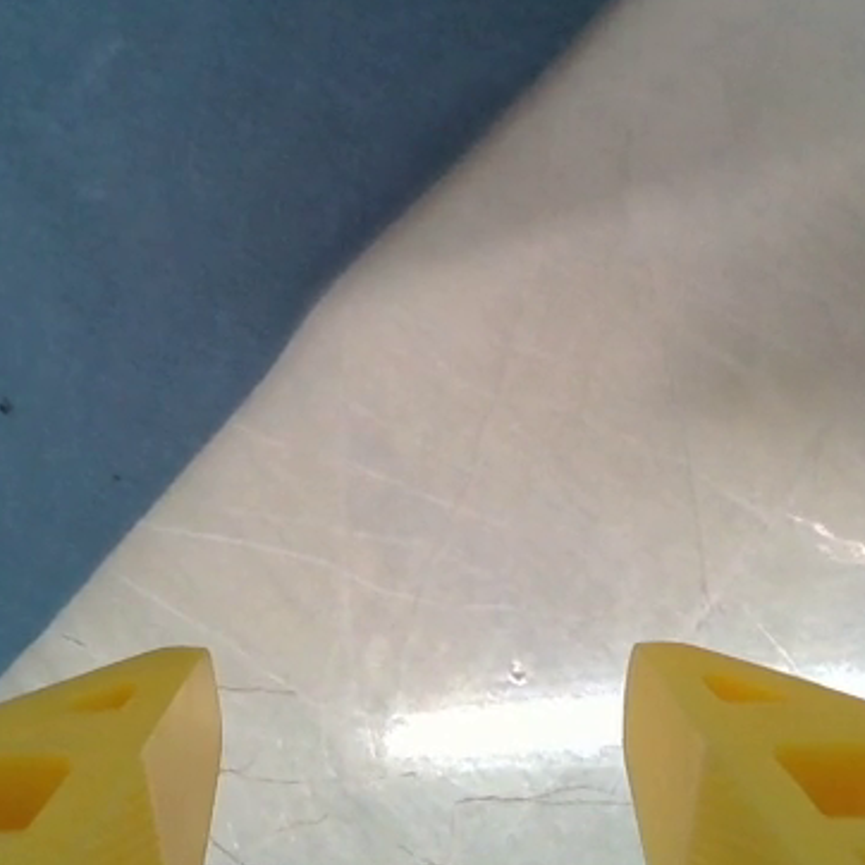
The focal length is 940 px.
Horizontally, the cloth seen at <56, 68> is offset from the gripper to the left.
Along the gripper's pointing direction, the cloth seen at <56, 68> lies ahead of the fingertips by 8.1 cm.
